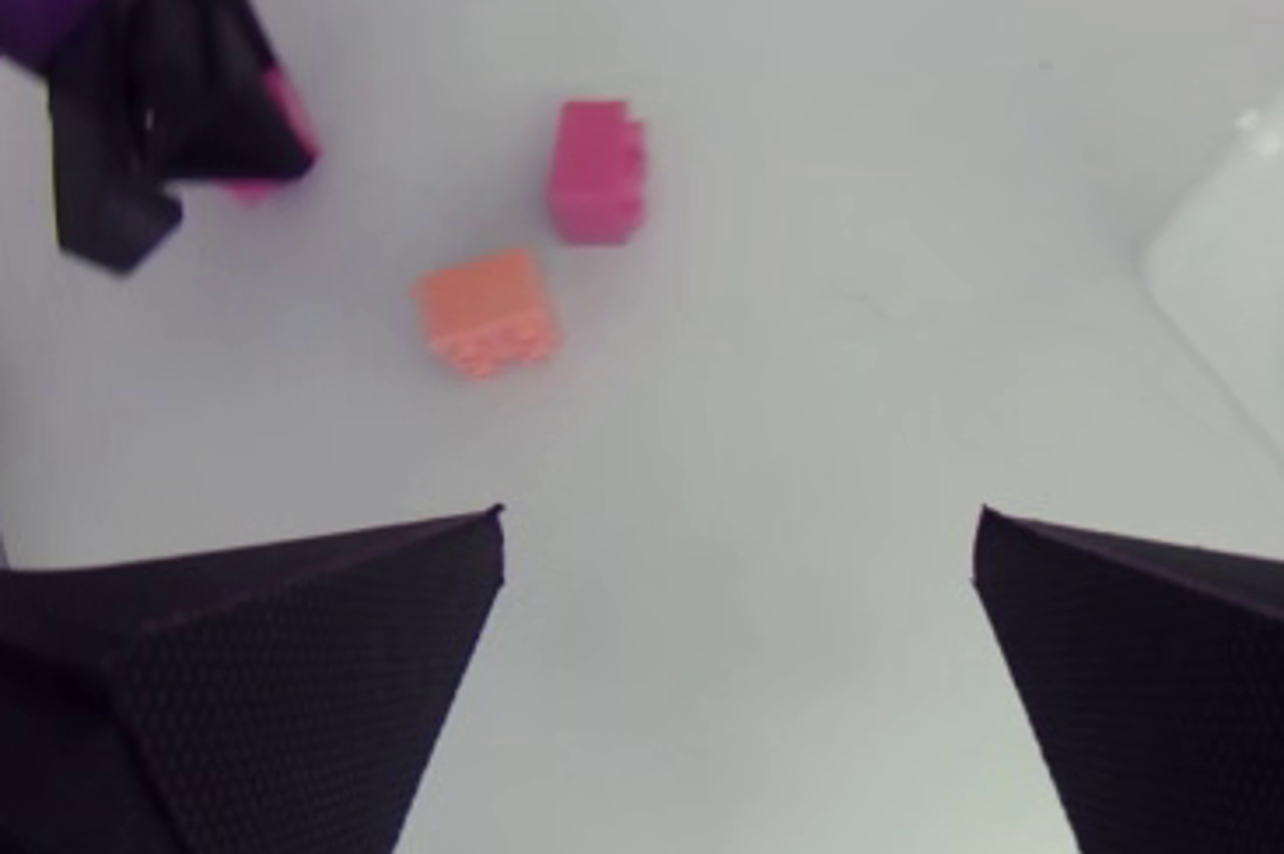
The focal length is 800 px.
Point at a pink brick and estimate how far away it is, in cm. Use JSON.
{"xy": [596, 180], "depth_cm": 20.8}
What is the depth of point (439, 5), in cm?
26.2
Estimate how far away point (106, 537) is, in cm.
19.6
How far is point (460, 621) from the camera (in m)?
0.09
